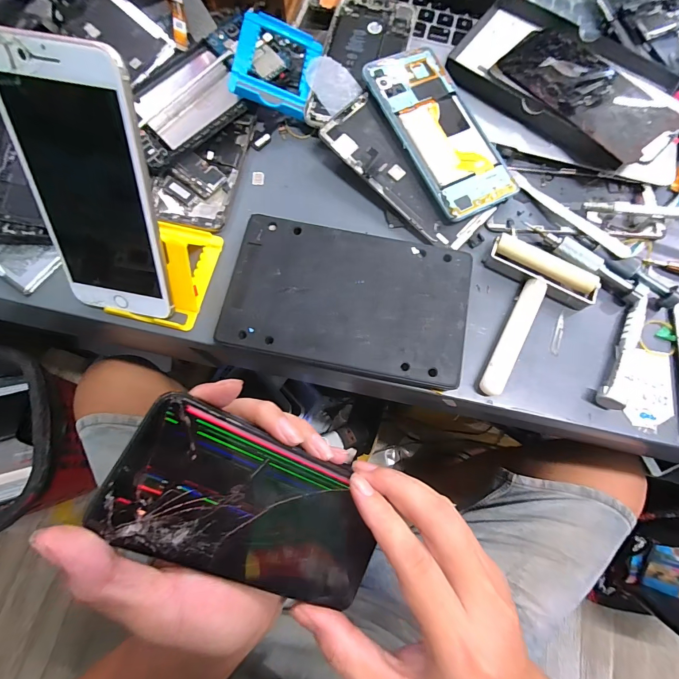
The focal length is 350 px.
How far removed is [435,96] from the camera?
0.305 meters

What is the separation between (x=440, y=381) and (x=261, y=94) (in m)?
0.279

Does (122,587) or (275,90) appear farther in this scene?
(275,90)

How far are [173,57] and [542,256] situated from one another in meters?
0.356

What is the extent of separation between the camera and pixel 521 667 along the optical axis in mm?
174

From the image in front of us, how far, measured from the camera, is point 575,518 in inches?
16.59

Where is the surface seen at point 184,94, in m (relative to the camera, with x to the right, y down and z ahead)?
(-0.134, -0.212, 0.309)

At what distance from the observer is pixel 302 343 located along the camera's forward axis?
250mm

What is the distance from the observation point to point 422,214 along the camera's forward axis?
0.290 m

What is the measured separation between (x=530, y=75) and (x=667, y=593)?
3.395 ft

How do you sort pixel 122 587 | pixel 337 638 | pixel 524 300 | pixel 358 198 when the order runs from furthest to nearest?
pixel 358 198
pixel 524 300
pixel 337 638
pixel 122 587

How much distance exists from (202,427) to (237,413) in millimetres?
21

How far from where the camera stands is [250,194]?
0.301 metres

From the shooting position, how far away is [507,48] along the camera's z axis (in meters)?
0.324

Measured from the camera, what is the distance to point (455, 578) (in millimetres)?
179

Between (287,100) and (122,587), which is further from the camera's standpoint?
(287,100)

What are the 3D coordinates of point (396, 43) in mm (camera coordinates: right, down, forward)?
(53, -272, 326)

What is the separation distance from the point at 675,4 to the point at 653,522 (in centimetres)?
77.4

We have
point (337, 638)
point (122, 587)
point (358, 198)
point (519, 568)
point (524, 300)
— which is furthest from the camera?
point (519, 568)

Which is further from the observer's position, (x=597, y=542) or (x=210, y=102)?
(x=597, y=542)

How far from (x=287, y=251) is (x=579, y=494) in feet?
1.518

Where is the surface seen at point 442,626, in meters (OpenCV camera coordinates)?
(0.051, 0.141, 0.168)

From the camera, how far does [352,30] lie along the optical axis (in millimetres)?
326
